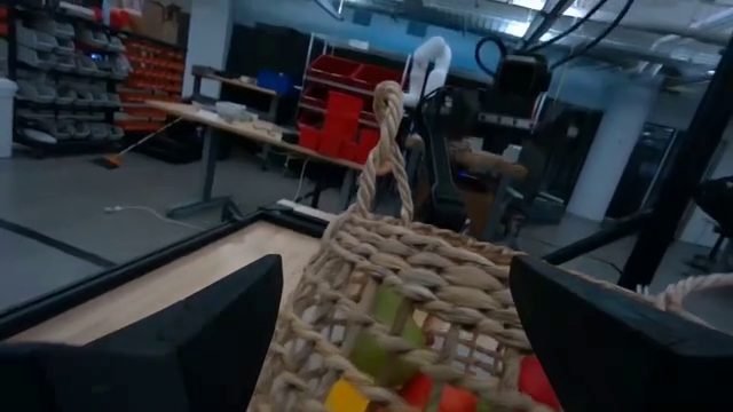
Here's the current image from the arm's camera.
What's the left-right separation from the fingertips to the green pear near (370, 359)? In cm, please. 1.0 cm left
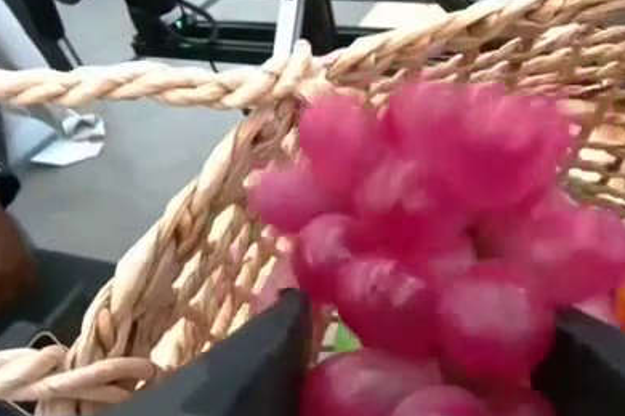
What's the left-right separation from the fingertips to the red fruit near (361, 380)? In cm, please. 1.3 cm left
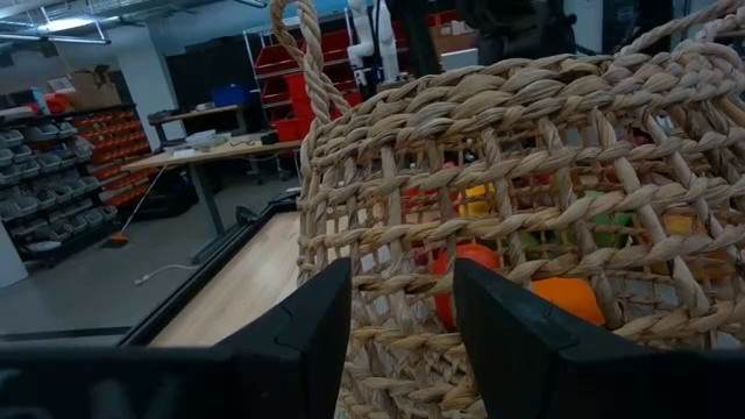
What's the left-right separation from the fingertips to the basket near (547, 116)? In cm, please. 5.7 cm right
